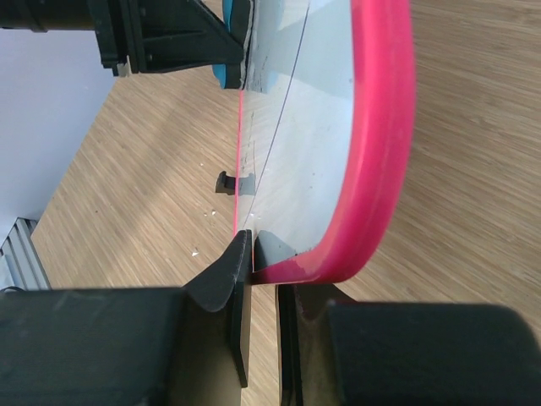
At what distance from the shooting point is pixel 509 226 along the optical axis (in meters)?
0.215

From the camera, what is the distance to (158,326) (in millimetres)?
33

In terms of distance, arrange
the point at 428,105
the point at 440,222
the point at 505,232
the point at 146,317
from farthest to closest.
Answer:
1. the point at 428,105
2. the point at 440,222
3. the point at 505,232
4. the point at 146,317

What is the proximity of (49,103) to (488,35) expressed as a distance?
617 millimetres

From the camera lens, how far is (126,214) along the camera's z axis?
44.0 centimetres

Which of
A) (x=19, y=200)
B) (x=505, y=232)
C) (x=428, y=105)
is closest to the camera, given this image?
(x=505, y=232)

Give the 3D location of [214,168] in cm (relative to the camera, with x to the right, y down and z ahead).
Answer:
(-6.4, -3.8, 37.1)

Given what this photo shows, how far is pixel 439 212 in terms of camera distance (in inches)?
9.41

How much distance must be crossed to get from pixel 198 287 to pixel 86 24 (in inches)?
8.10

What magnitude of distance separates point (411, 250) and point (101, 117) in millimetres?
507

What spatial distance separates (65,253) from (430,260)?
50.5 centimetres

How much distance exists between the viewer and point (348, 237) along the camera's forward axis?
6.2cm

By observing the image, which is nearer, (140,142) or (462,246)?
(462,246)

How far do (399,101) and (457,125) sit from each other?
22.8 cm

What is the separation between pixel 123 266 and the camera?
41.8cm

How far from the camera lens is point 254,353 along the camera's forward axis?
29.3cm

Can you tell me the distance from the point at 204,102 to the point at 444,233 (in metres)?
0.303

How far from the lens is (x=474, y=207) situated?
0.228 metres

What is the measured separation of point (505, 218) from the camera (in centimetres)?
21.6

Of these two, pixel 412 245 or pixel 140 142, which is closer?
pixel 412 245

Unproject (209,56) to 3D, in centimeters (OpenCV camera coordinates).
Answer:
(-4.8, -11.3, 25.5)

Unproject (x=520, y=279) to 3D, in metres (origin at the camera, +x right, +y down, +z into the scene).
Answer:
(0.156, 0.048, 0.206)

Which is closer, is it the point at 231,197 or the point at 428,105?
the point at 428,105
